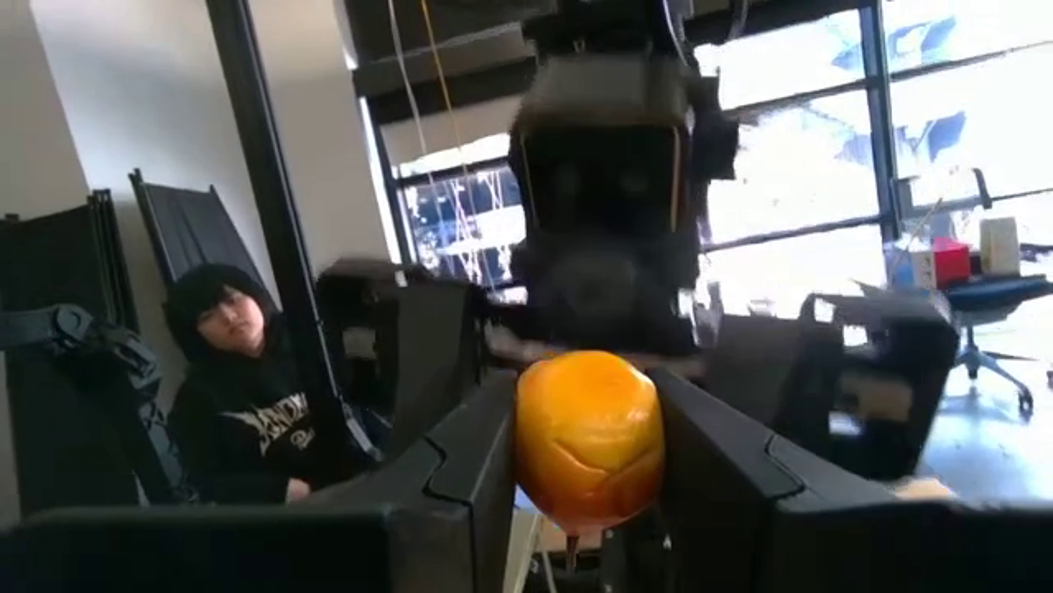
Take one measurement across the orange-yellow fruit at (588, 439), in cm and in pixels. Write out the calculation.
True span ≈ 3.0 cm
Edge pixels: (582, 351), (595, 527)
Apparent span = √((595 − 582)² + (527 − 351)²) = 176 px
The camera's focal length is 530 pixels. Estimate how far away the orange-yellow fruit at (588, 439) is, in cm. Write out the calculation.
Depth = focal length × true span / apparent span = 530 × 3.0 / 176 = 9.0 cm
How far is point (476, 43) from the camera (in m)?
3.27
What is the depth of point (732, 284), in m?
3.44
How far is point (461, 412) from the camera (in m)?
0.08
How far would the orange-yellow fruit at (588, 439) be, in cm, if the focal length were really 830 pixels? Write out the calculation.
Depth = focal length × true span / apparent span = 830 × 3.0 / 176 = 14.1 cm
